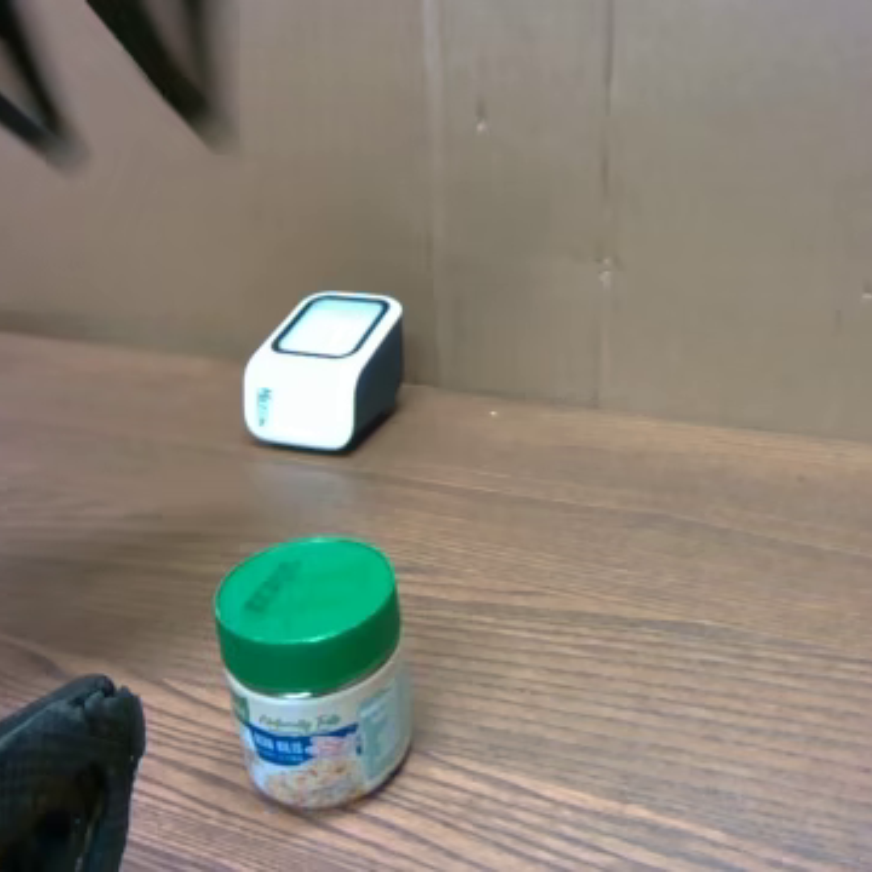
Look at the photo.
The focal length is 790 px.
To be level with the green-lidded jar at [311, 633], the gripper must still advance 0.144 m.
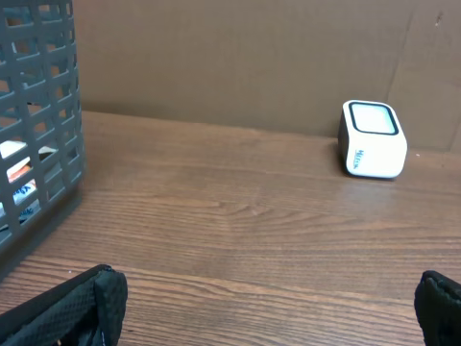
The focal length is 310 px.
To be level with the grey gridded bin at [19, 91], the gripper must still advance 0.171 m.
